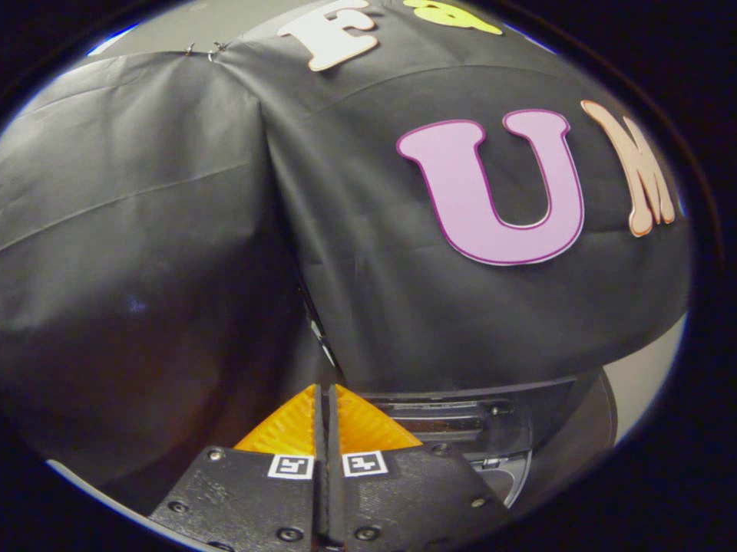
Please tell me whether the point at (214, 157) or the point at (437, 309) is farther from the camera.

point at (437, 309)

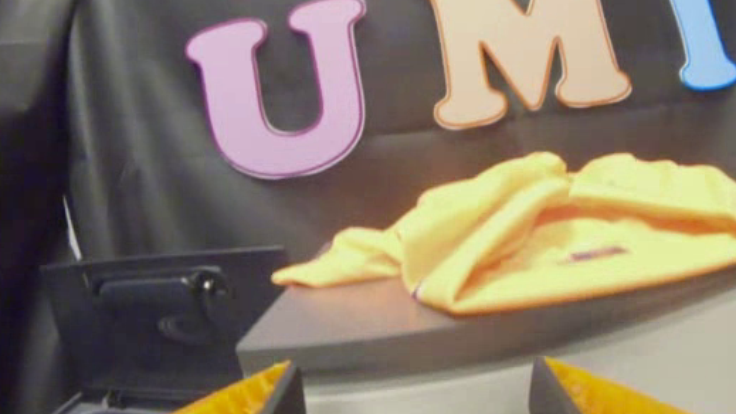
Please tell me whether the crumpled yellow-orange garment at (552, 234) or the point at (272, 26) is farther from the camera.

point at (272, 26)

